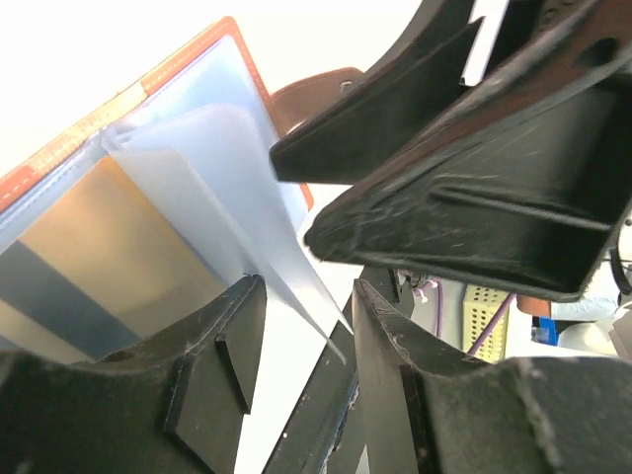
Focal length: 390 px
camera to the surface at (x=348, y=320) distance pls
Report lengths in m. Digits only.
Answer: 0.294
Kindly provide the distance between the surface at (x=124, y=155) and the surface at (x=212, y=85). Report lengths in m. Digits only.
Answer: 0.054
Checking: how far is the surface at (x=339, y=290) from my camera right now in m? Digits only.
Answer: 0.277
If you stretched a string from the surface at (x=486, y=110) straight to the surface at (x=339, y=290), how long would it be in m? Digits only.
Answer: 0.193
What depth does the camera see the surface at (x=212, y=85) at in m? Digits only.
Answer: 0.156
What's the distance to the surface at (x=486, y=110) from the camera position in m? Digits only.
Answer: 0.099
